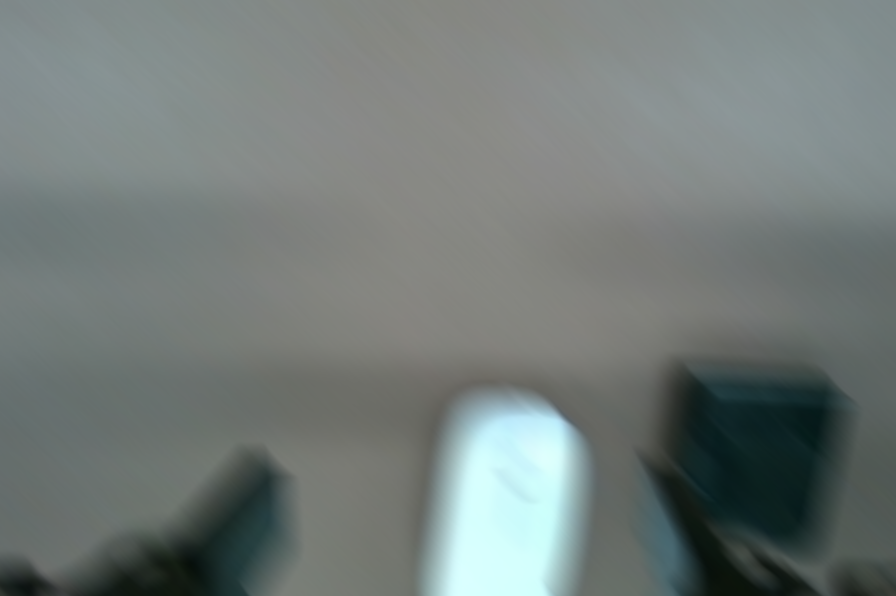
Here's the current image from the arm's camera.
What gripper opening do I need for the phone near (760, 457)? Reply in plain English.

The estimated width of the phone near (760, 457) is 7 centimetres.

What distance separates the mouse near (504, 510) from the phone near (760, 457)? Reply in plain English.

The actual distance between the mouse near (504, 510) and the phone near (760, 457) is close to 11 centimetres.

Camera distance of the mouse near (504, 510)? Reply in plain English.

The mouse near (504, 510) sits 26 centimetres from the camera.

